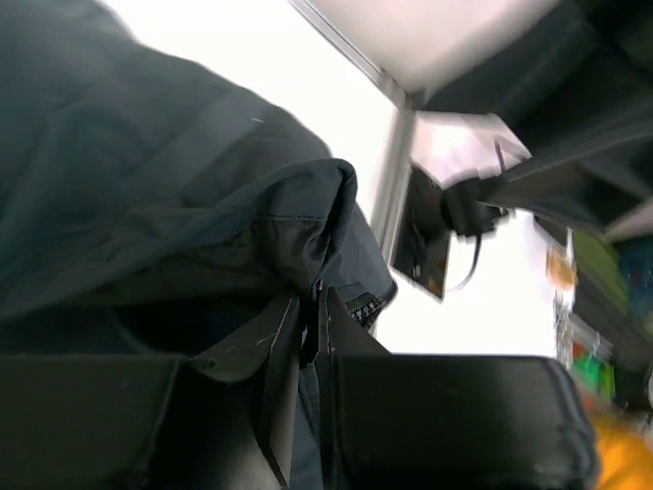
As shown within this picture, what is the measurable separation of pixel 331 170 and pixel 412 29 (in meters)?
0.635

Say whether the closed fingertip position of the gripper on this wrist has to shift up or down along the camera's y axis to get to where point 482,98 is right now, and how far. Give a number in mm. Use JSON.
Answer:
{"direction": "up", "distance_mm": 82}

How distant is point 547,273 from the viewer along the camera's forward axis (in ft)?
2.941

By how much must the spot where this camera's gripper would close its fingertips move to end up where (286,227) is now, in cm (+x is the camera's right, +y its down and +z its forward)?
(-0.8, -2.4, -0.6)

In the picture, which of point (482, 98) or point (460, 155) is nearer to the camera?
point (482, 98)

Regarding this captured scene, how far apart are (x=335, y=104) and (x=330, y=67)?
62 millimetres

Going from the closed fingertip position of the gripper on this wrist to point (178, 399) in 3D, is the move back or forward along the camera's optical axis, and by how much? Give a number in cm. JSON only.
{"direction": "back", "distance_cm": 11.5}

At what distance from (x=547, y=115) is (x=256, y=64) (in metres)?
0.415

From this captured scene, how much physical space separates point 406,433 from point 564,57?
20.4 centimetres

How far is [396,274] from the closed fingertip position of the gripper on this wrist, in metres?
0.445

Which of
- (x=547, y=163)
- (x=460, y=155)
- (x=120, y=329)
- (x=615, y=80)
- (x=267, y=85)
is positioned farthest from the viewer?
(x=460, y=155)

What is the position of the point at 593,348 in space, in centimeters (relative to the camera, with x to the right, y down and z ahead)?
(63.7, 23.8, 94.7)

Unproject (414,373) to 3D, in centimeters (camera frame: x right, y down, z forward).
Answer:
(0.7, 1.0, 3.3)

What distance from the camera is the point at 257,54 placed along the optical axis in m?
0.520

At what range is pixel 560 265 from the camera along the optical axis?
3.061ft

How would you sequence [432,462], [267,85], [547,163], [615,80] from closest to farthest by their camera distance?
[432,462] < [547,163] < [615,80] < [267,85]

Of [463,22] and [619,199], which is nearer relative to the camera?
[619,199]

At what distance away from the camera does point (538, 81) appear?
0.183 meters

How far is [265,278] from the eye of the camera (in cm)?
15.6

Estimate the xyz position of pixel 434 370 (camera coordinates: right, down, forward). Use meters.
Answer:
(0.009, 0.010, 0.034)

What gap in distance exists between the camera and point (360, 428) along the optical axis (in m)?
0.031

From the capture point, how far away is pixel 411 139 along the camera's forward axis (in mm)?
684

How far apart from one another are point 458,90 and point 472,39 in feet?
1.957

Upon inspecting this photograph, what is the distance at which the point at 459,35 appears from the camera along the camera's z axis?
0.656m

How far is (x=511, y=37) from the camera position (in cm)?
15.7

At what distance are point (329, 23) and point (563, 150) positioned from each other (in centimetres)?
60.7

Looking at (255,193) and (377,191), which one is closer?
(255,193)
